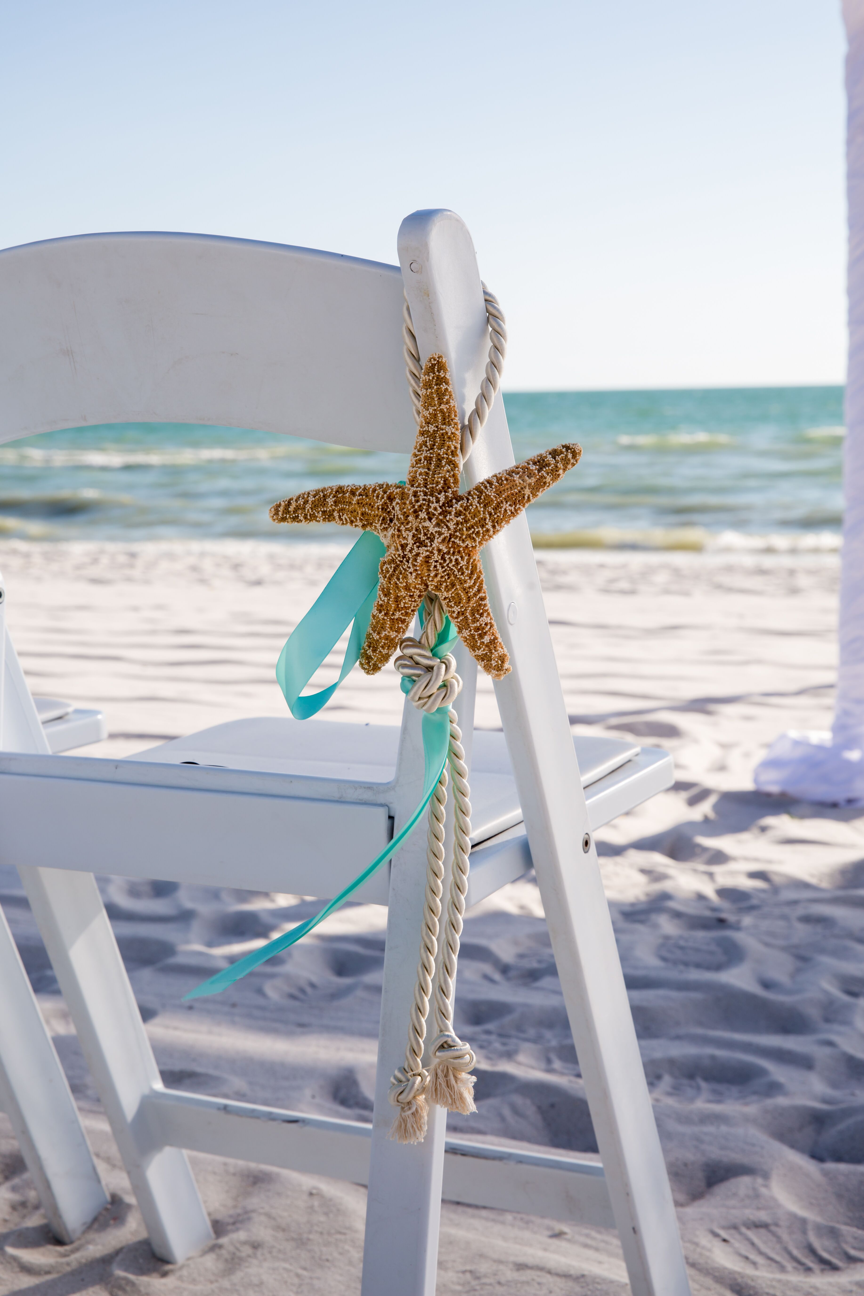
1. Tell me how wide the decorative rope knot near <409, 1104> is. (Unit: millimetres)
19 millimetres
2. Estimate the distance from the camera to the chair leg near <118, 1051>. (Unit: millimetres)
1184 millimetres
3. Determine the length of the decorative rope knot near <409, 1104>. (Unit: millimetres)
41 millimetres
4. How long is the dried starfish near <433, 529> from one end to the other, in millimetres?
167 millimetres
